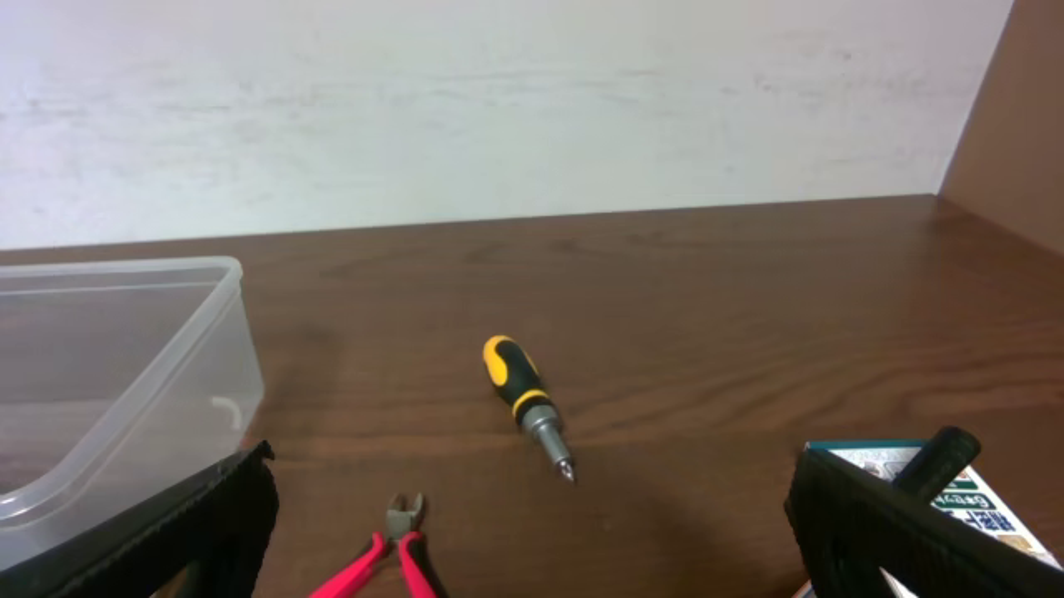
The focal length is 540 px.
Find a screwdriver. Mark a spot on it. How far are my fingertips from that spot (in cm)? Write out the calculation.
Where the fingertips would meet: at (526, 494), depth ≈ 9.5 cm
Screwdriver: at (511, 367), depth ≈ 35.1 cm
Forward = object depth − fingertip depth = 35.1 − 9.5 = 25.6 cm
Right of the fingertips ≈ -1.0 cm
Down from the fingertips ≈ 1.1 cm
Total distance = √(forward² + right² + down²) = √(25.6² + (-1.0)² + 1.1²) = 25.6 cm
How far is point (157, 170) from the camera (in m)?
0.550
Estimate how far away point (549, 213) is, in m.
0.606
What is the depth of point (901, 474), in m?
0.251
